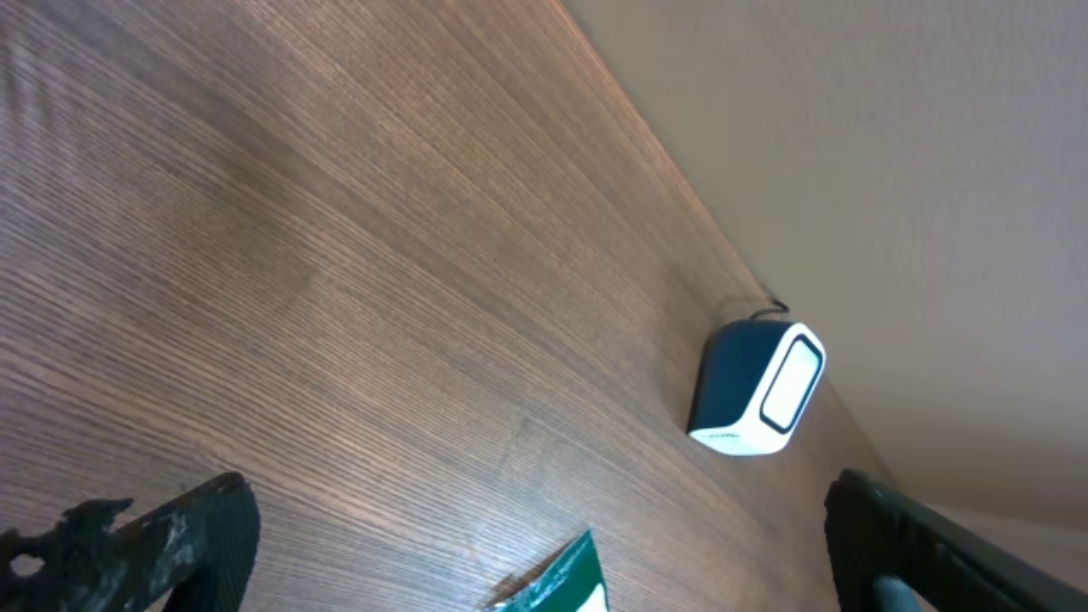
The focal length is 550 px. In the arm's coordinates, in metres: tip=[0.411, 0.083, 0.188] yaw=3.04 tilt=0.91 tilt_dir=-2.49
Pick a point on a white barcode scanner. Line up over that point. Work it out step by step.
White barcode scanner: pixel (760, 390)
Spot straight below the gripper: (226, 416)
Gap right in the image ~ 0.381 m
Gap up in the image ~ 0.007 m
Image right, in the arm's axes = (cos(yaw), sin(yaw)) = (cos(3.04), sin(3.04)) = (-0.995, 0.101)
Image up, in the arm's axes = (-sin(yaw), cos(yaw)) = (-0.101, -0.995)
Move = gap right * image right + gap up * image up = 0.381 * (-0.995, 0.101) + 0.007 * (-0.101, -0.995) = (-0.380, 0.032) m
Target = tip + move = (0.411, 0.083) + (-0.380, 0.032) = (0.031, 0.115) m
Distance to move = sqrt((-0.380)**2 + 0.032**2) = 0.381 m
Lined up before moving (within 0.02 m)? 0.381 >= 0.02, so no
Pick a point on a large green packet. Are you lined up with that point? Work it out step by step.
Large green packet: pixel (558, 585)
Spot straight below the gripper: (226, 416)
Gap right in the image ~ 0.211 m
Gap up in the image ~ -0.123 m
Image right, in the arm's axes = (cos(yaw), sin(yaw)) = (cos(3.04), sin(3.04)) = (-0.995, 0.101)
Image up, in the arm's axes = (-sin(yaw), cos(yaw)) = (-0.101, -0.995)
Move = gap right * image right + gap up * image up = 0.211 * (-0.995, 0.101) + (-0.123) * (-0.101, -0.995) = (-0.198, 0.144) m
Target = tip + move = (0.411, 0.083) + (-0.198, 0.144) = (0.213, 0.227) m
Distance to move = sqrt((-0.198)**2 + 0.144**2) = 0.245 m
Lined up (within 0.02 m)? 0.245 >= 0.02, so no
